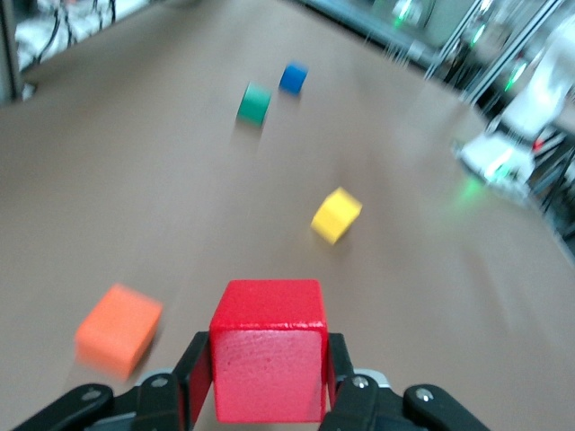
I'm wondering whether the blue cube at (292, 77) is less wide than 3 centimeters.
no
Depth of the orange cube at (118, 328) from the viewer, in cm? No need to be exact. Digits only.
29
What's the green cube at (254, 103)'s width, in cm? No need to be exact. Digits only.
5
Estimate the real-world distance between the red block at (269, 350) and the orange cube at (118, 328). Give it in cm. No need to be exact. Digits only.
21
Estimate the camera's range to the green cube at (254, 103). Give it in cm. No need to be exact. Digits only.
66
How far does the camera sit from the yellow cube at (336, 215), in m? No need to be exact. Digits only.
0.53
